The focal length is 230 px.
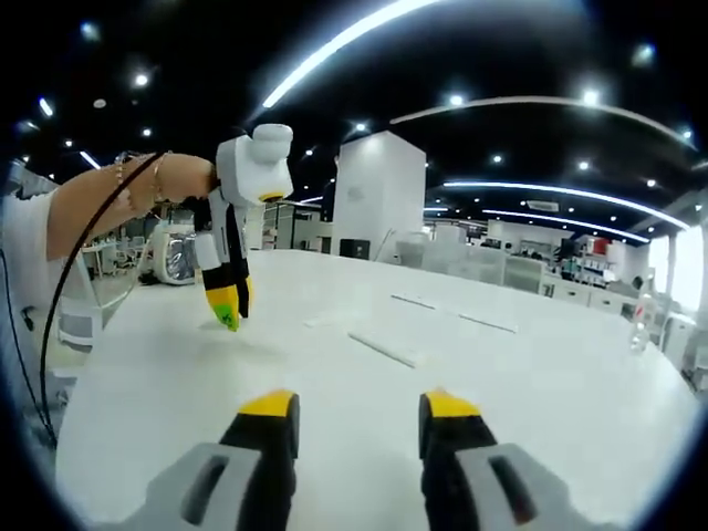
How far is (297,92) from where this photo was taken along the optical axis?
210.3 centimetres

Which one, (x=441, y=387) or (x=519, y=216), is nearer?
(x=441, y=387)

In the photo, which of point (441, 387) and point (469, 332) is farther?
point (469, 332)

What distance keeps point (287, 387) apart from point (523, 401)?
0.218m

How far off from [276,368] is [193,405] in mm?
91

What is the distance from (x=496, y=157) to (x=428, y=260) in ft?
10.999

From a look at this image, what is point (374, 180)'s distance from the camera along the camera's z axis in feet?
9.433

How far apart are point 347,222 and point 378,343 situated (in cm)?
312.8

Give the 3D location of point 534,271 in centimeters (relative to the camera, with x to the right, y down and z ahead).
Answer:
(150.2, -10.3, 154.9)

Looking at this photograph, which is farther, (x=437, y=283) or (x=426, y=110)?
(x=426, y=110)

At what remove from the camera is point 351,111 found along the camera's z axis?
253.2 cm

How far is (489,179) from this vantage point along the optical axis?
12.897ft

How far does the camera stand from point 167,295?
0.361 metres

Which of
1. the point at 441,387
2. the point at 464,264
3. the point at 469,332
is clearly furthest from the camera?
the point at 464,264

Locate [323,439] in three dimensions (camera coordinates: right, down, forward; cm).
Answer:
(-2.2, 10.1, 12.6)

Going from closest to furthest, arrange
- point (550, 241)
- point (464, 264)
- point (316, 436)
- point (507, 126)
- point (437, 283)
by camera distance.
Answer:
1. point (316, 436)
2. point (437, 283)
3. point (464, 264)
4. point (507, 126)
5. point (550, 241)

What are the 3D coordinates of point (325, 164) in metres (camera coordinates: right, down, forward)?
(-0.632, -2.433, 4.278)

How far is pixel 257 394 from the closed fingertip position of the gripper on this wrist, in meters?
0.104

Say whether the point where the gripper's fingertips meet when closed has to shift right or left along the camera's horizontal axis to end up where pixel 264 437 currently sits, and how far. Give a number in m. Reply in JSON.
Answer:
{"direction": "left", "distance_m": 0.044}

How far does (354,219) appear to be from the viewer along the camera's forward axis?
3.172m

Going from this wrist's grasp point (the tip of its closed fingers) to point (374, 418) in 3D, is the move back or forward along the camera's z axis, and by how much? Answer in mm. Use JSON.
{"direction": "forward", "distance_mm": 24}

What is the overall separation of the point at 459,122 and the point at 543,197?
326.0 cm

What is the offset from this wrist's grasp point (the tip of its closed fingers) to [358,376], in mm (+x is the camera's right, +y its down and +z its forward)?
(-9, 32, 80)

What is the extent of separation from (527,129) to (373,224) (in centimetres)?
272.4

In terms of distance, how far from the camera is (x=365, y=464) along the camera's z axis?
108 millimetres

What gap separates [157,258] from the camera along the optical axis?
0.404m

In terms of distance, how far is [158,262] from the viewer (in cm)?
40.4
